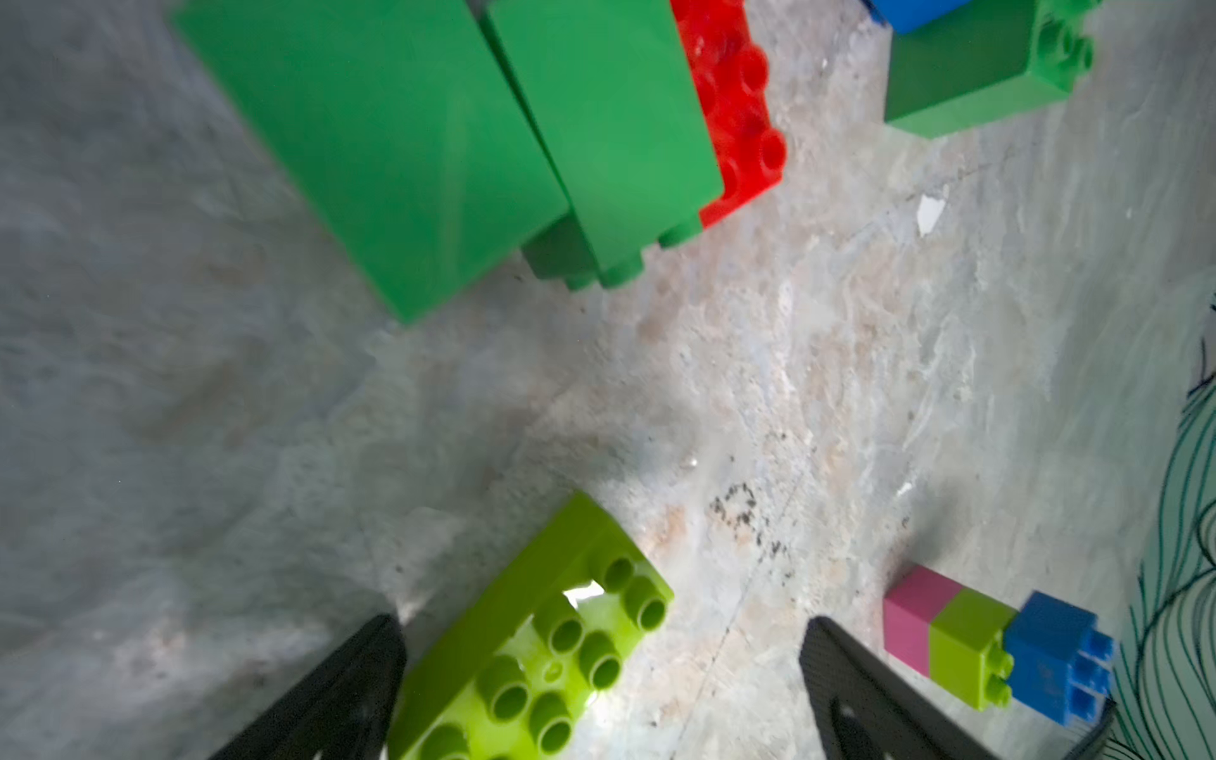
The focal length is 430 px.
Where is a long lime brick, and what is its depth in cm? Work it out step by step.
Pixel: (546, 646)
Edge pixels: (468, 608), (583, 713)
Size in the image = sqrt((583 - 468)**2 + (713 - 608)**2) = 156 px
Actual size ~ 3.6 cm
Depth = focal length * actual size / size in the image = 430 * 3.6 / 156 = 9.9 cm
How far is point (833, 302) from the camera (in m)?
0.152
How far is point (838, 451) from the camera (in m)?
0.167
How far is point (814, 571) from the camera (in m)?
0.172
